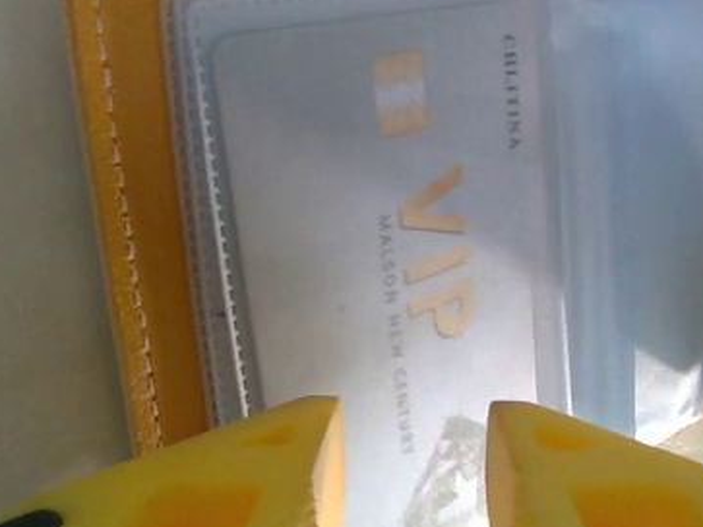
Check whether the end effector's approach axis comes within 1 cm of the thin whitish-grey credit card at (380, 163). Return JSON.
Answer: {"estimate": false}
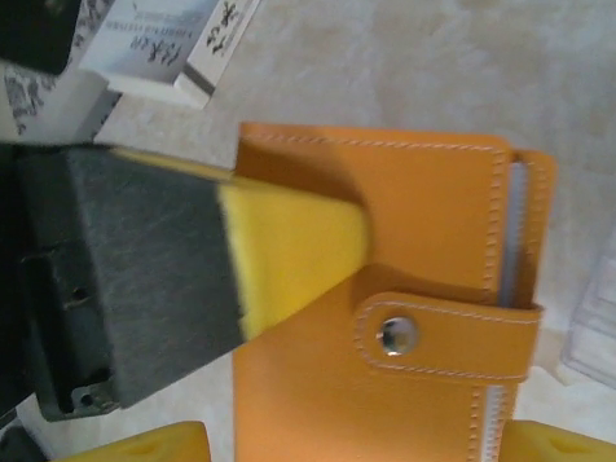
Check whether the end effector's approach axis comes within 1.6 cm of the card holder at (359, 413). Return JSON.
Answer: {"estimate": false}
